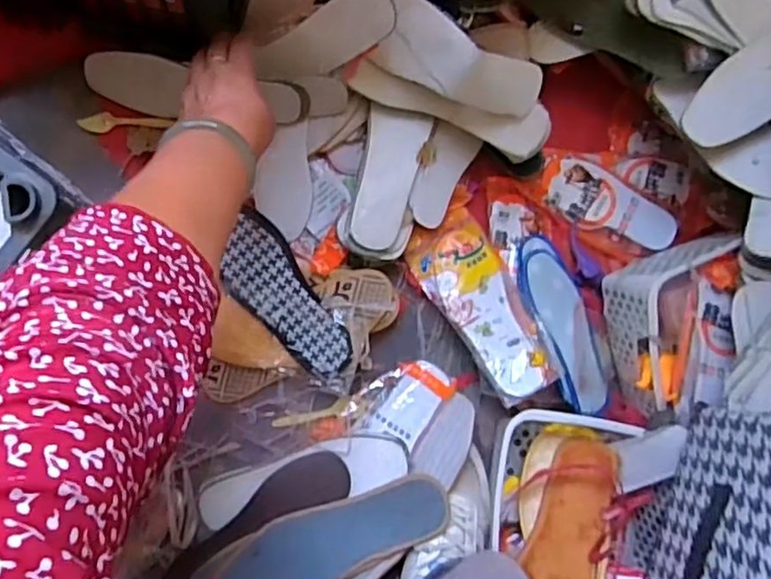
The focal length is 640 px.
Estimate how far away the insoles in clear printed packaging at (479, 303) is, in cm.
69.3
